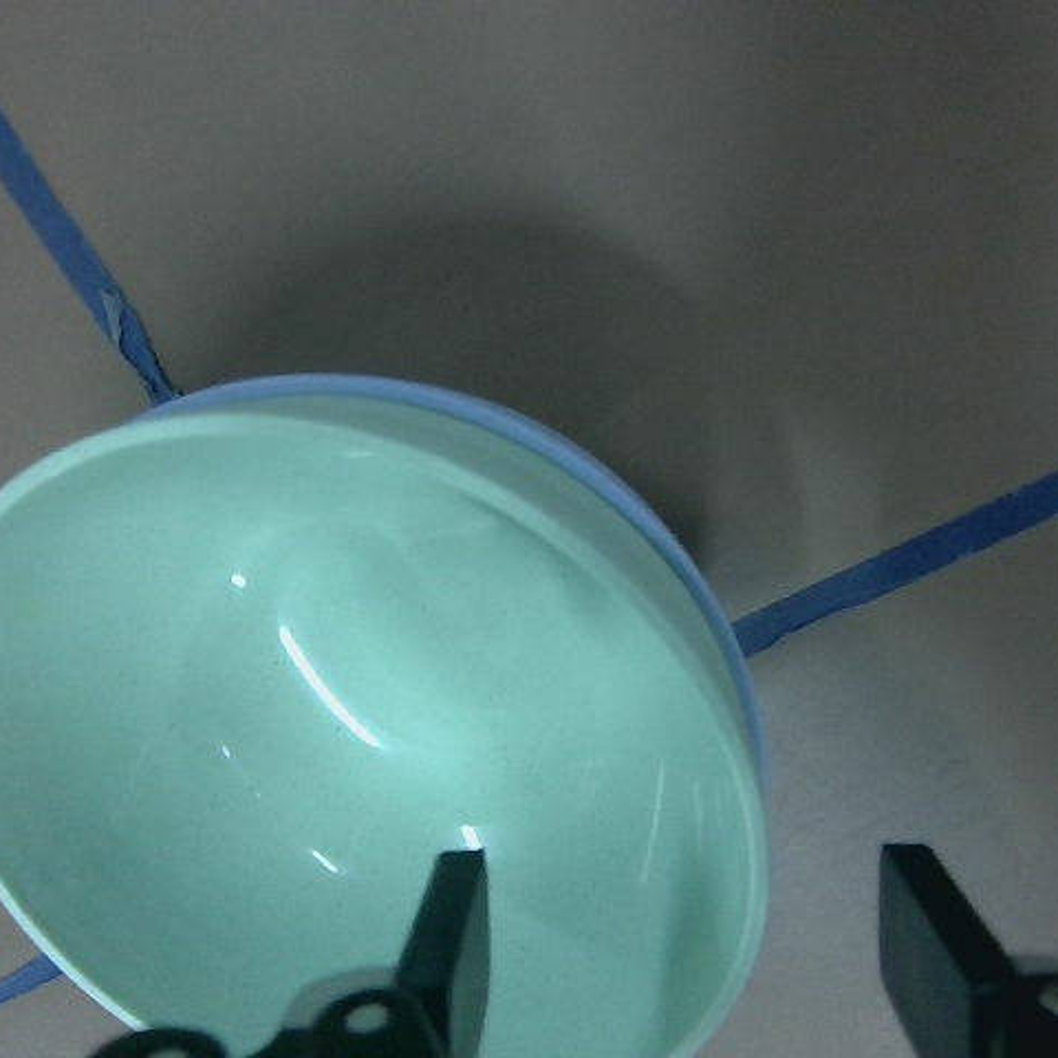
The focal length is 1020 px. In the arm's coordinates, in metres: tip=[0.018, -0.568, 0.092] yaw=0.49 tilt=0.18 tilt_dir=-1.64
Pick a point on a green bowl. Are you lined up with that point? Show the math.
Green bowl: at (283, 640)
Going straight down, the gripper lands at: (691, 661)
Gap right in the picture ≈ -0.095 m
Gap up in the picture ≈ 0.012 m
Picture right, in the arm's axes = (cos(yaw), sin(yaw)) = (cos(0.49), sin(0.49)) = (0.882, 0.471)
Picture up, in the arm's axes = (-sin(yaw), cos(yaw)) = (-0.471, 0.882)
Move = gap right × picture right + gap up × picture up = -0.095 × (0.882, 0.471) + 0.012 × (-0.471, 0.882) = (-0.089, -0.034) m
New position = tip + move = (0.018, -0.568) + (-0.089, -0.034) = (-0.071, -0.602) m
Distance to move = √((-0.089)² + (-0.034)²) = 0.095 m
Lined up (within 0.02 m)? 0.095 ≥ 0.02, so no
